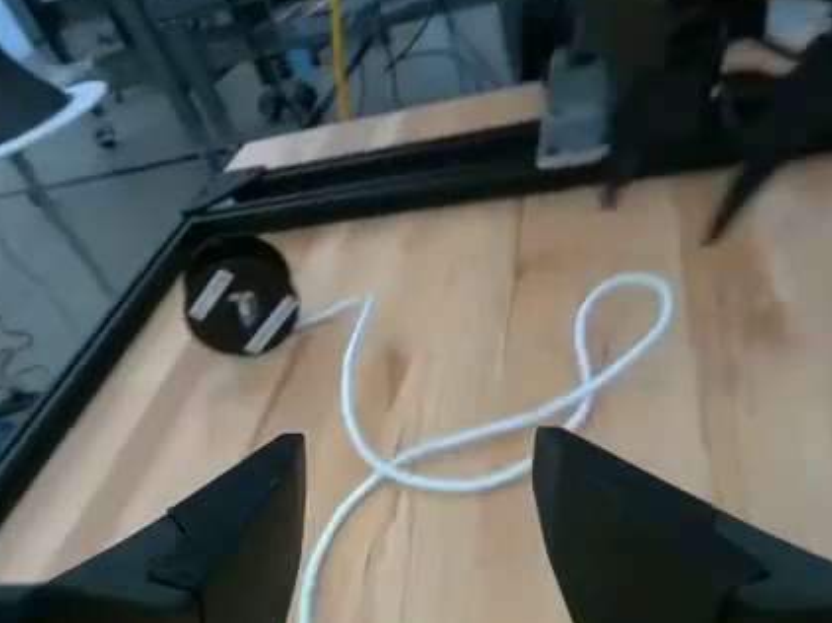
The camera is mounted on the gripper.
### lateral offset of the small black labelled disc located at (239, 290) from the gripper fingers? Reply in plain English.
0.086 m left, roughly.

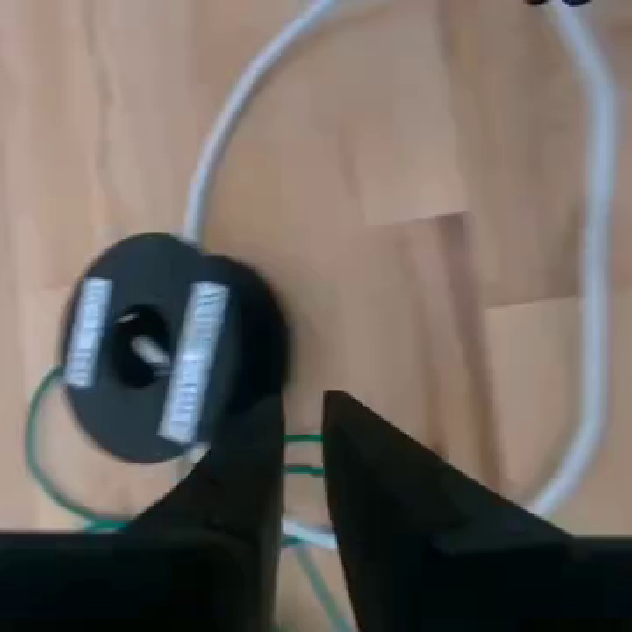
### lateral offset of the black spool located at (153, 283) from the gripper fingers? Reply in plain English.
0.041 m left, roughly.

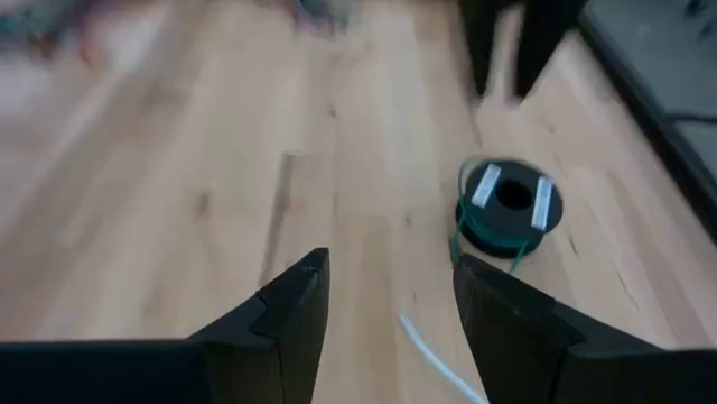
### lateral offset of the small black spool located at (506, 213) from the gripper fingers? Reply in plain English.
0.089 m right, roughly.

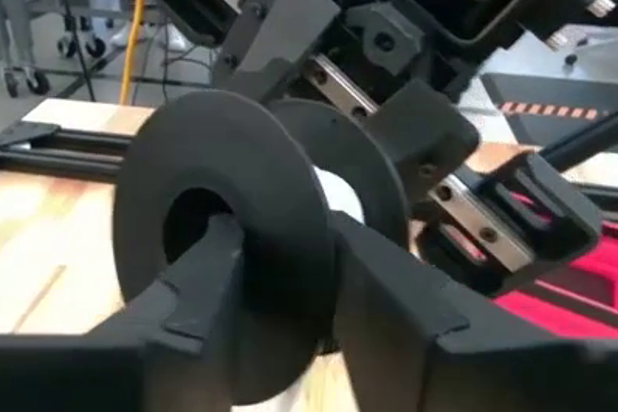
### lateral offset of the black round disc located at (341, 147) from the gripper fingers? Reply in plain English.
0.016 m right, roughly.

